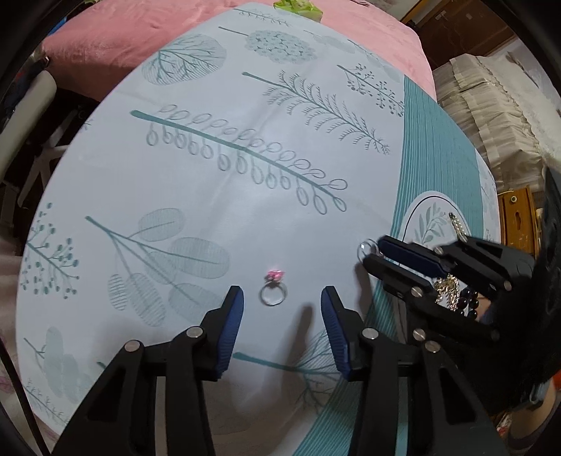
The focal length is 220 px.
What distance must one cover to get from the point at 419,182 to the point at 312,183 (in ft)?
0.450

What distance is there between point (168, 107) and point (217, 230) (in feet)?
0.366

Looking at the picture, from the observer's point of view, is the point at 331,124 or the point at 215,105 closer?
the point at 215,105

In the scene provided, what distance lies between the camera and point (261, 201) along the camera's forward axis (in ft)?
0.465

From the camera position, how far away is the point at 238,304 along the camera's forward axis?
4.24 inches

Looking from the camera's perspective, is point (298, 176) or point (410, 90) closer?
point (298, 176)

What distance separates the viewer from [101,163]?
11.3 cm

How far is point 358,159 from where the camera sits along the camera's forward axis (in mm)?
172

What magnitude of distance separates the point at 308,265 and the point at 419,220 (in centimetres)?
13.3

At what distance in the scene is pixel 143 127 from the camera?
12.5cm

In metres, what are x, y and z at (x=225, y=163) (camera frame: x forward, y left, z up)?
(0.139, 0.037, 0.051)

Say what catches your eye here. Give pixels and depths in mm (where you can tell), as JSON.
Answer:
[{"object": "red-stone ring", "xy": [366, 247]}, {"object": "leaf-print tablecloth", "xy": [217, 196], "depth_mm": 134}, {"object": "pink-stone ring", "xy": [272, 288]}]

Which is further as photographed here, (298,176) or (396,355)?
(298,176)

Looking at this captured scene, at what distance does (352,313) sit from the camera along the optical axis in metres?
0.092

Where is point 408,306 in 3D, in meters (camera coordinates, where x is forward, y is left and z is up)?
(0.107, -0.077, -0.040)

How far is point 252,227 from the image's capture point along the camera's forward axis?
13.8 cm

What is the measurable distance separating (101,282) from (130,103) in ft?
0.478

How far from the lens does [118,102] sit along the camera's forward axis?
0.395 feet
